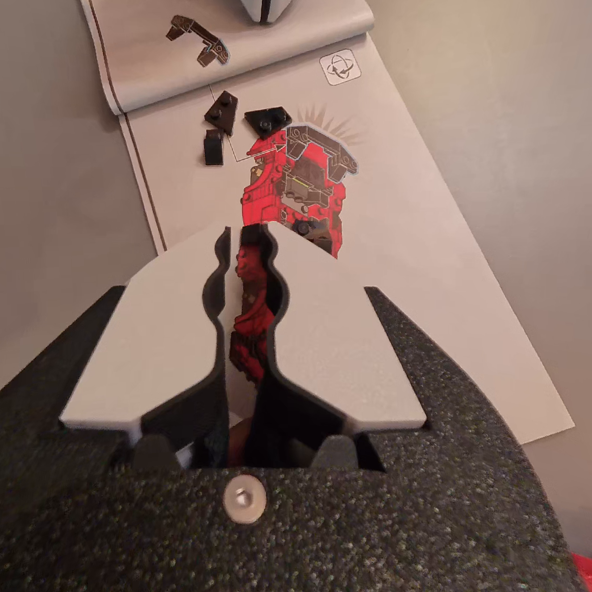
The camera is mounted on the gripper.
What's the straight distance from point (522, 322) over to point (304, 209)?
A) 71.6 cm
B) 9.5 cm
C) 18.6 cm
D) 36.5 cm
B
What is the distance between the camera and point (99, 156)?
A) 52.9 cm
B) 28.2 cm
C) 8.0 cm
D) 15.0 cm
D
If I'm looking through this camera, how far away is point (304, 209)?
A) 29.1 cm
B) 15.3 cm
B
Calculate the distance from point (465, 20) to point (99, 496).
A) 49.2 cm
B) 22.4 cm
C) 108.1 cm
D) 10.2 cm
B
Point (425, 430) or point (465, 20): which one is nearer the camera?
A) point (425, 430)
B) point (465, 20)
A
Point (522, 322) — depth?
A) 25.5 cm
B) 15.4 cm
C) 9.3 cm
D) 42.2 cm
B
